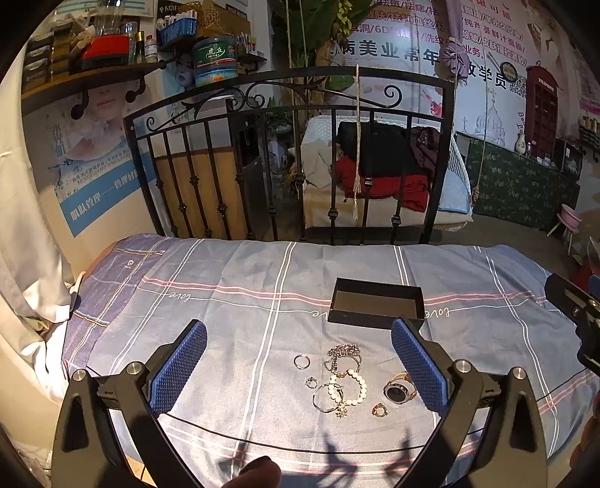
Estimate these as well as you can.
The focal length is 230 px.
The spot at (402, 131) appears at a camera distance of 1296 millimeters.
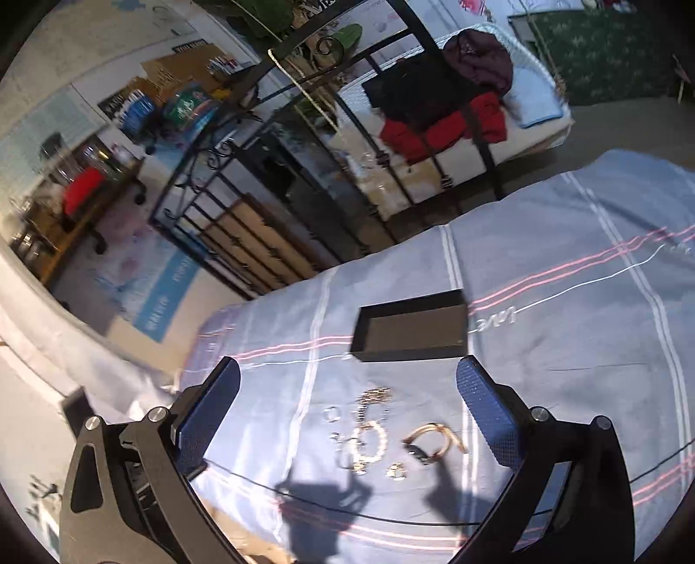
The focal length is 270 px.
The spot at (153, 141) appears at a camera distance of 1028 millimeters.
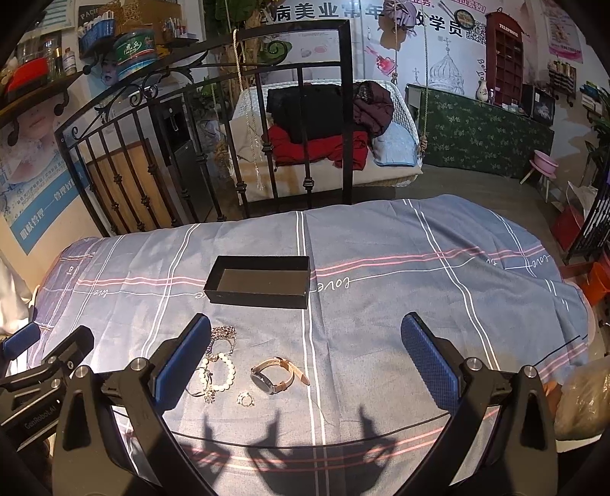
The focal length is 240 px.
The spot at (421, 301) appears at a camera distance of 383 millimeters.
